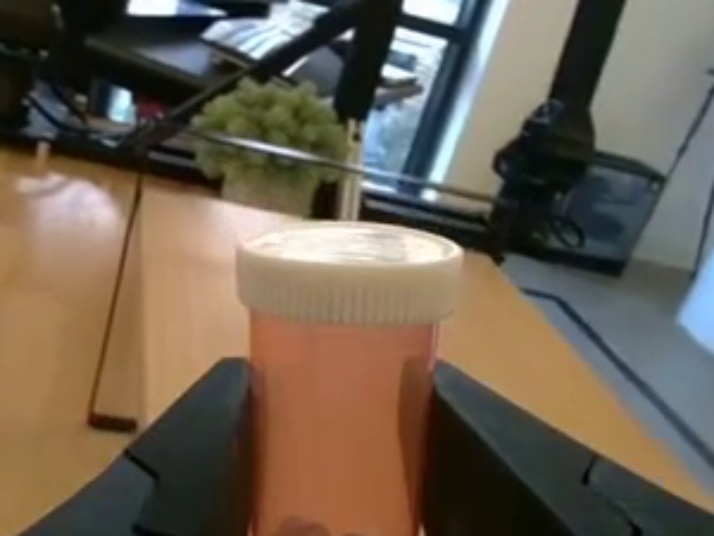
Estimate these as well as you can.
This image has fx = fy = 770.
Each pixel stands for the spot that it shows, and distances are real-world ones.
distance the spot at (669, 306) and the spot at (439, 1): The distance is about 1.50 m.
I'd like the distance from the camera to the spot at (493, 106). It's roughly 3.14 m from the lens.
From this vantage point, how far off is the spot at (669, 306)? Its depth is about 3.19 m.
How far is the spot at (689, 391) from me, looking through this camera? The camera is 2.51 m from the spot at (689, 391).
